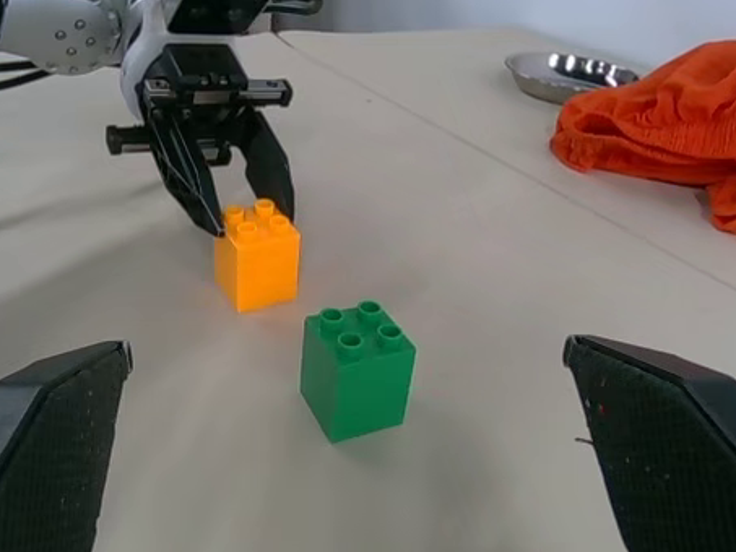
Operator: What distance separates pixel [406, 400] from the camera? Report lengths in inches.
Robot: 9.7 inches
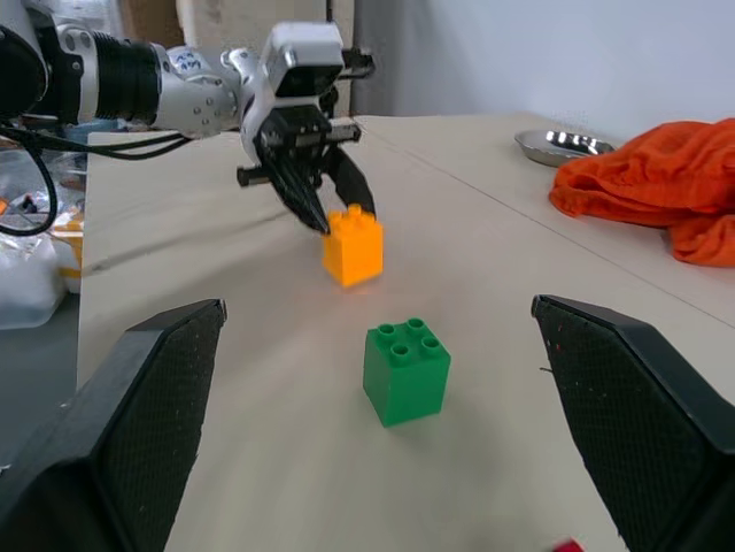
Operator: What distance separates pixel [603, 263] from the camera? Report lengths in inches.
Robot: 15.2 inches
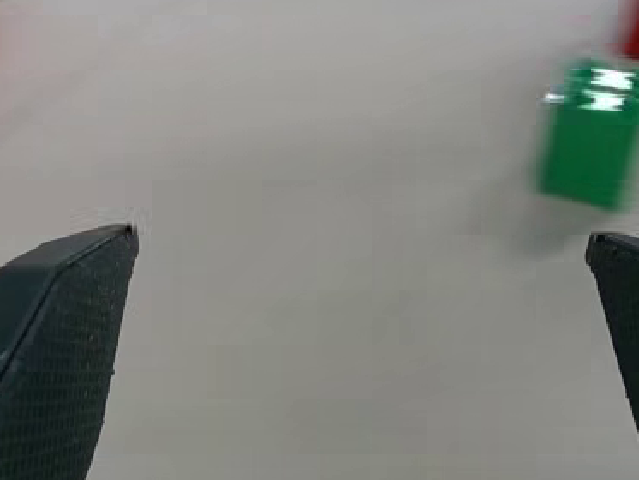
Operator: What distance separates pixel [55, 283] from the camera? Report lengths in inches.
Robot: 2.9 inches
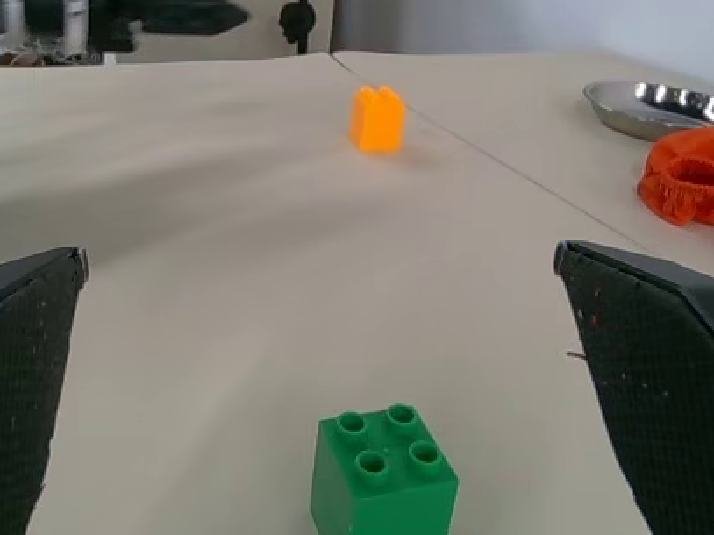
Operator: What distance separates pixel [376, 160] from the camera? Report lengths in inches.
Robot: 20.0 inches
